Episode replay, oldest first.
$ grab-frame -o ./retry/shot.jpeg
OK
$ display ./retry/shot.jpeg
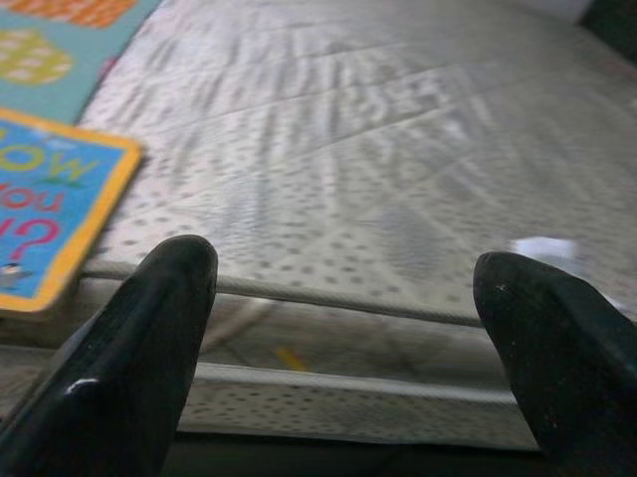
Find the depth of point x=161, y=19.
It's 57.1 cm away.
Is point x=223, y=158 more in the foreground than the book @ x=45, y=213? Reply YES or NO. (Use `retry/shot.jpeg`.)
NO.
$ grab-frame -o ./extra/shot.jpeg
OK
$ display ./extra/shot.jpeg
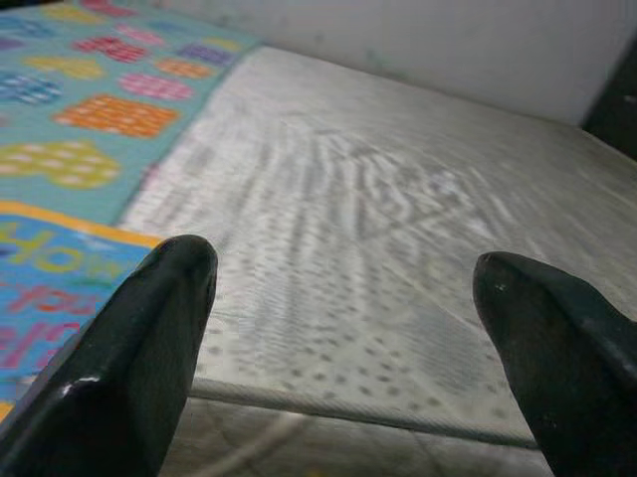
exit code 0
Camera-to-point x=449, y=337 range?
36.4 cm or so.
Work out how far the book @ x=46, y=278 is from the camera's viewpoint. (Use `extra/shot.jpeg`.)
Maybe 29.5 cm.
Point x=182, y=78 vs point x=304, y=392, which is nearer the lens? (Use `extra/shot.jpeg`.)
The closer one is point x=304, y=392.
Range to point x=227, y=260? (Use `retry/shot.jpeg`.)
Approximately 30.6 cm.
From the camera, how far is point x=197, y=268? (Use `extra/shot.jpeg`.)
Point x=197, y=268 sits about 8.7 cm away.
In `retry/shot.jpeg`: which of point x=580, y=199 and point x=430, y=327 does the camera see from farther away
Point x=580, y=199, I'd say.
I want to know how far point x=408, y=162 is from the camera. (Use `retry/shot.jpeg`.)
Close to 47.0 cm.
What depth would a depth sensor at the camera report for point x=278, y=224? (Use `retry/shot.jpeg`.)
Roughly 34.7 cm from the viewpoint.
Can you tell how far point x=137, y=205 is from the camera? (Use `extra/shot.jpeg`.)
Point x=137, y=205 sits about 41.9 cm away.
